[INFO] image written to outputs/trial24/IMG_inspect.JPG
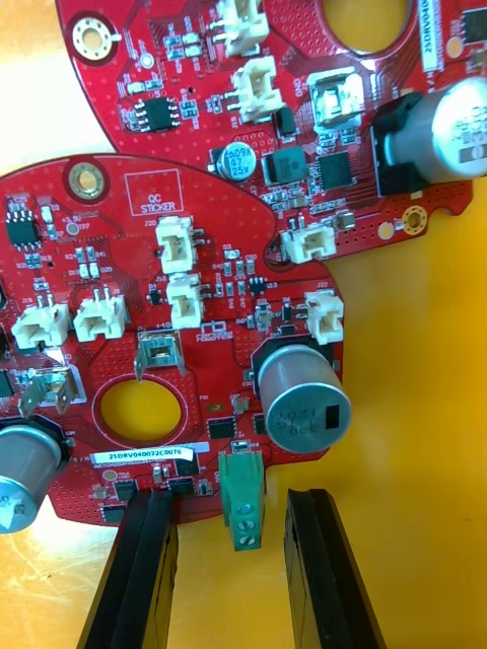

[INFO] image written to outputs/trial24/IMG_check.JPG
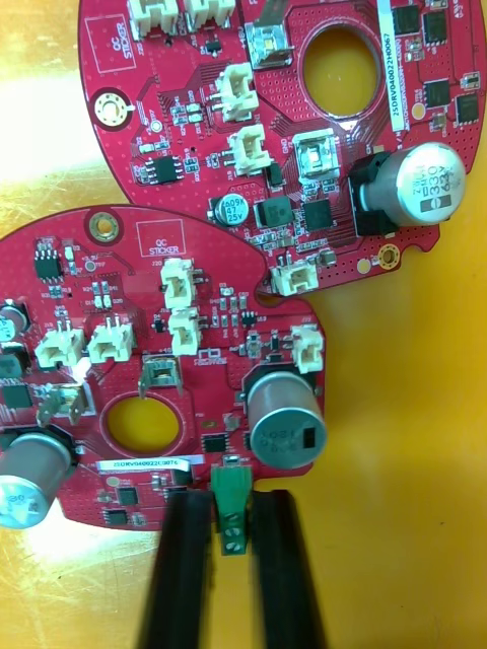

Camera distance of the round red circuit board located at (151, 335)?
9.4 centimetres.
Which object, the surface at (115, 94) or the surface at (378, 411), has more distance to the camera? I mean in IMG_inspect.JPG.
I think the surface at (378, 411).
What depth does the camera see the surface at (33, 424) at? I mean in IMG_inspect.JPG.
9.3 centimetres, roughly.
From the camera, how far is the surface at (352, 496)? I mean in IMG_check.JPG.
11.8 centimetres, roughly.
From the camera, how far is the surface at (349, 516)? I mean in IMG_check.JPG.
Around 12.0 centimetres.
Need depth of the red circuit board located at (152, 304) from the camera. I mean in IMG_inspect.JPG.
About 8.3 centimetres.
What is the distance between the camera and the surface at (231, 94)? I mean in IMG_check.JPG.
Estimated at 7.8 centimetres.
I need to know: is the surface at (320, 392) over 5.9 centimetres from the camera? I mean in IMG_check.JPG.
Yep.
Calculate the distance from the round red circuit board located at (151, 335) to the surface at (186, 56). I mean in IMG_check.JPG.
I get 5.9 centimetres.
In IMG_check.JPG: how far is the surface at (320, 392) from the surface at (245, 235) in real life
Just about 4.4 centimetres.
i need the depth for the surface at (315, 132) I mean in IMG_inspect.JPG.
Around 7.8 centimetres.
